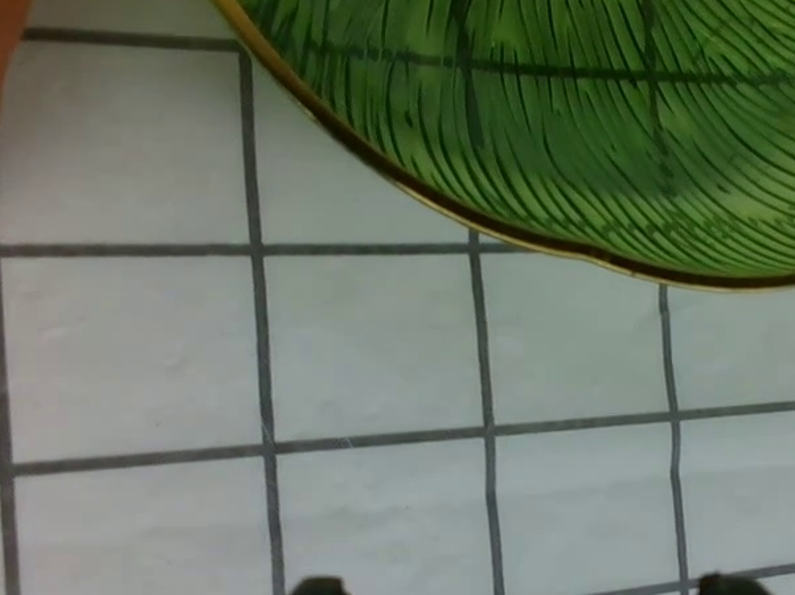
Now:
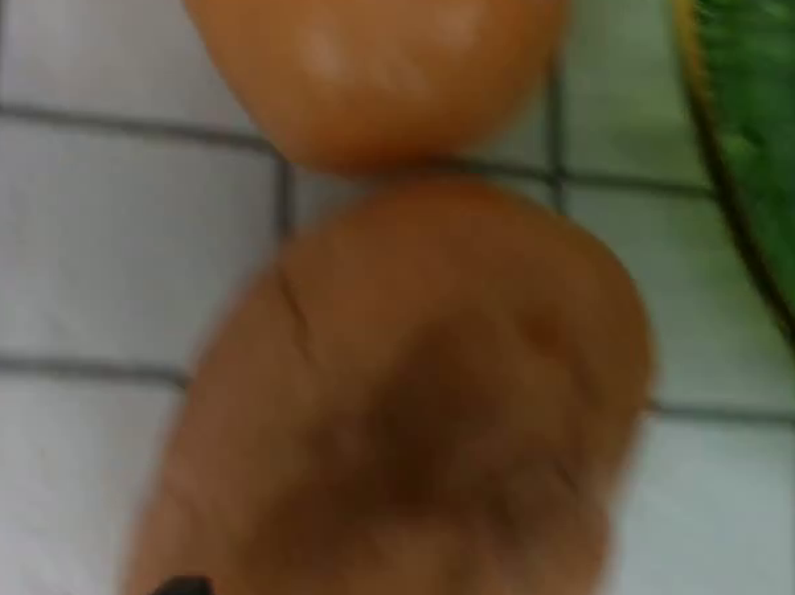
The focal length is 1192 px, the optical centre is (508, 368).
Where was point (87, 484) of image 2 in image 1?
out of view
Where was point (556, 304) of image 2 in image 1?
out of view
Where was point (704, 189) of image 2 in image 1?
out of view
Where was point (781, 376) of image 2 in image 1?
[214, 4]
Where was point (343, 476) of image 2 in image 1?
out of view
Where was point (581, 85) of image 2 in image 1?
out of view
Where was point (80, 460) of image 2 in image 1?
out of view
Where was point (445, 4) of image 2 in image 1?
out of view
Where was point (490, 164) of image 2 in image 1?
out of view
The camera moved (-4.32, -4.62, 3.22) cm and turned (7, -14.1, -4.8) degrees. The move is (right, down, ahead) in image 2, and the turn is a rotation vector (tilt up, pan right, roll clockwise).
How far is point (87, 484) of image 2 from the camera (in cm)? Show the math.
Match in image 1: out of view, so can't triangulate
Depth by eye ~ 19.3 cm
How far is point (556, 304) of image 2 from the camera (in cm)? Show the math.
Match in image 1: out of view, so can't triangulate
Depth by eye ~ 15.9 cm
